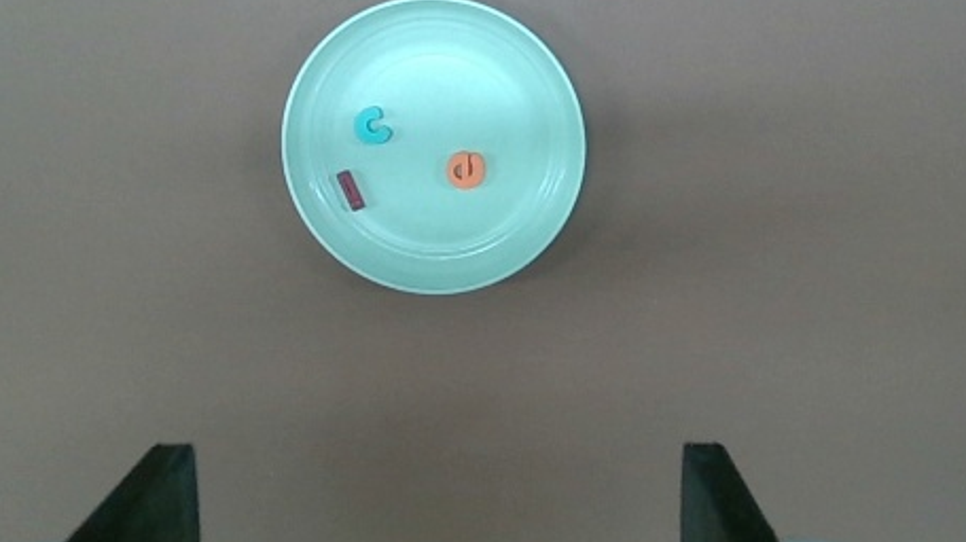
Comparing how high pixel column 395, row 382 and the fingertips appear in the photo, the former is higher.
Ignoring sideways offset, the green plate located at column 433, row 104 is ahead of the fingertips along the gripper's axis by 39 centimeters.
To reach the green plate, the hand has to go left.
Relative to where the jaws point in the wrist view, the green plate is 6 centimeters up.
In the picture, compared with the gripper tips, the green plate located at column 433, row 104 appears higher.
